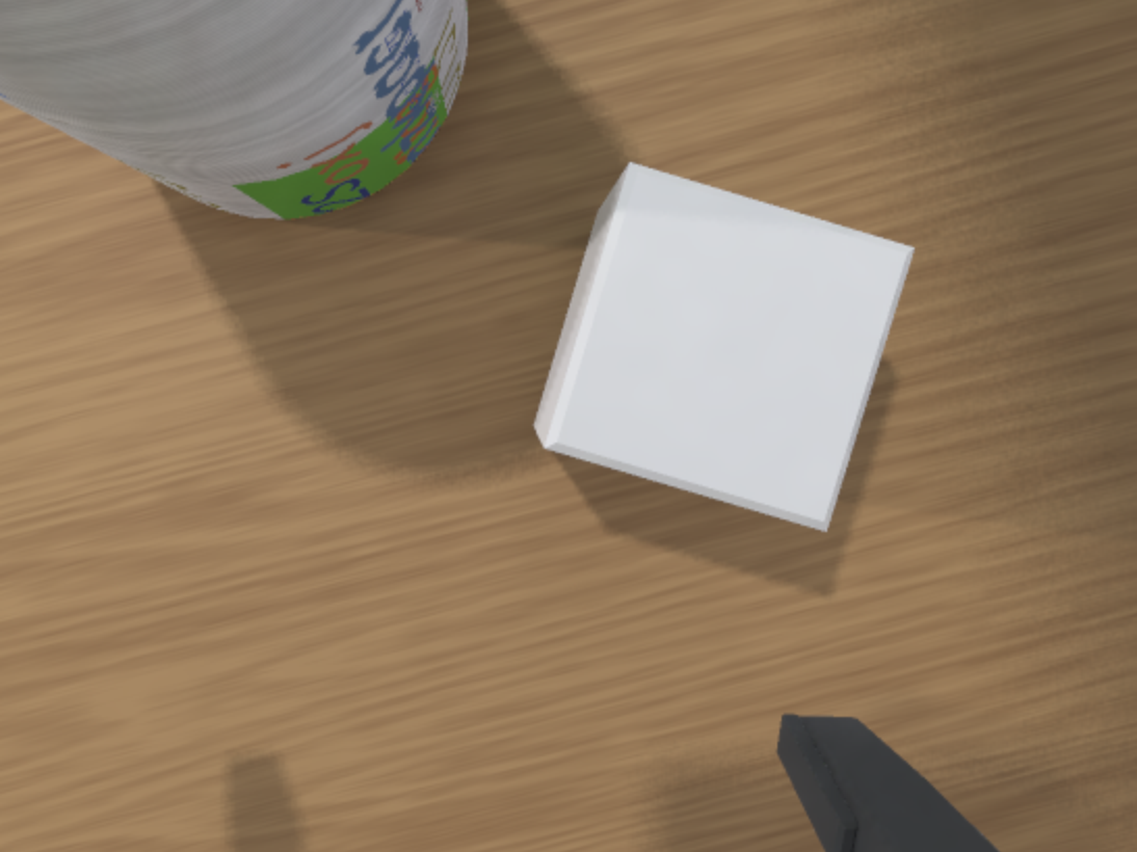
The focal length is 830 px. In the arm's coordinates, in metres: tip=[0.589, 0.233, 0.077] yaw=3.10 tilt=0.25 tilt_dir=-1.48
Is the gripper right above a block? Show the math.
Block: pixel (722, 345)
Going straight down, the gripper lands at: (430, 581)
Gap right in the image ~ 0.046 m
Gap up in the image ~ 0.049 m
Image right, in the arm's axes = (cos(yaw), sin(yaw)) = (cos(3.10), sin(3.10)) = (-0.999, 0.042)
Image up, in the arm's axes = (-sin(yaw), cos(yaw)) = (-0.042, -0.999)
Move = gap right * image right + gap up * image up = 0.046 * (-0.999, 0.042) + 0.049 * (-0.042, -0.999) = (-0.048, -0.047) m
Target = tip + move = (0.589, 0.233) + (-0.048, -0.047) = (0.541, 0.186) m
Distance to move = sqrt((-0.048)**2 + (-0.047)**2) = 0.067 m
Lined up (within 0.02 m)? 0.067 >= 0.02, so no
